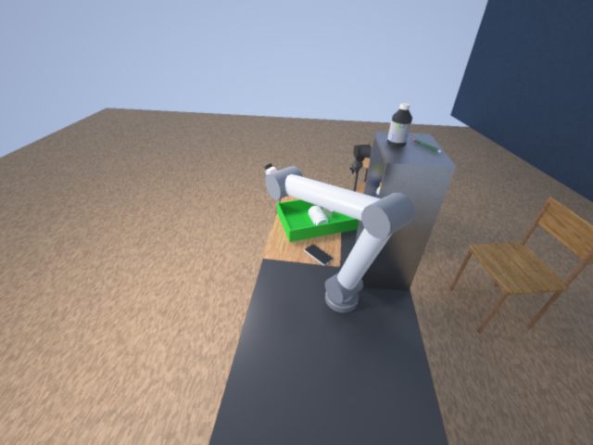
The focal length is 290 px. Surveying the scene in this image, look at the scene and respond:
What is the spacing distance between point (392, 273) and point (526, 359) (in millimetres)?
1481

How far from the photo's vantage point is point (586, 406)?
169.3 centimetres

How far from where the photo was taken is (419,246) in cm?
110.8

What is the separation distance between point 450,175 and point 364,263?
15.31 inches

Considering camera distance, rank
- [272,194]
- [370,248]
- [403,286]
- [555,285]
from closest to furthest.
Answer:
[370,248] → [272,194] → [403,286] → [555,285]

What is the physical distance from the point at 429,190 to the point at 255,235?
6.842 ft

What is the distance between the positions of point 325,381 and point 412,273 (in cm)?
54.6

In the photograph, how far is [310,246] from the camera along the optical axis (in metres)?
1.47

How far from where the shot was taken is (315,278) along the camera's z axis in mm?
1310

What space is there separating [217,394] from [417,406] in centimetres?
124.3

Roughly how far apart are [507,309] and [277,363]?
2069 mm

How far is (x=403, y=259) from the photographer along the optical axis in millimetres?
1153

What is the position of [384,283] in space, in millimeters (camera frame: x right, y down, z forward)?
(375, 257, 1244)

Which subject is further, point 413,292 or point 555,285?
point 413,292

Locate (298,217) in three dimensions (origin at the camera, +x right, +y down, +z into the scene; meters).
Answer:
(0.013, -0.029, 1.668)

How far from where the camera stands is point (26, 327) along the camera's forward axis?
6.676ft

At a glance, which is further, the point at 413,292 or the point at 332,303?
the point at 413,292

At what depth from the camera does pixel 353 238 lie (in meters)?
1.53

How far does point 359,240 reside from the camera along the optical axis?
94.4cm

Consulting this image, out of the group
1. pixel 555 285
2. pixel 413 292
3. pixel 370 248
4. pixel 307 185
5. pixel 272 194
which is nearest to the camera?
pixel 370 248

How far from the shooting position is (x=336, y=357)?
1023mm

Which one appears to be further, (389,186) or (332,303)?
(332,303)

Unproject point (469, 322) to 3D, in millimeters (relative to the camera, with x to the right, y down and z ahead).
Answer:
(1253, 722, 2126)
